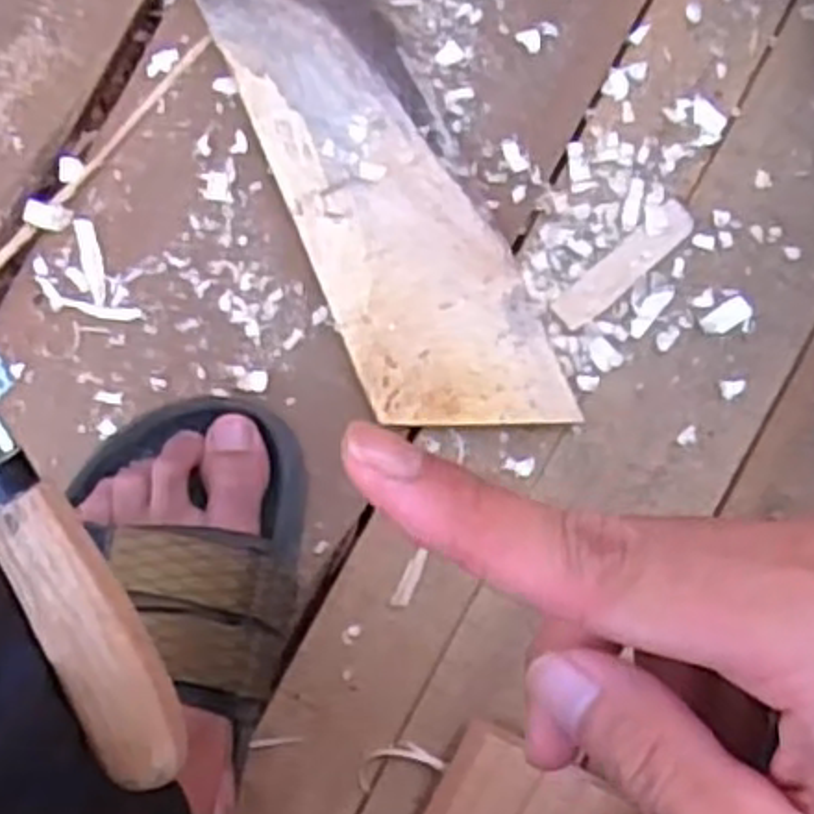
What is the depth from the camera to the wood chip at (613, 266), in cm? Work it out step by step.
Opposite edges: (560, 321), (688, 211)
Actual size across the line of sight ≈ 8.0 cm
Size in the image = √((688 − 560)² + (321 − 211)²) = 169 px
Focal length ≈ 1160 px
Distance from the camera = focal length × actual size ÷ size in the image = 1160 × 8.0 ÷ 169 = 54.9 cm
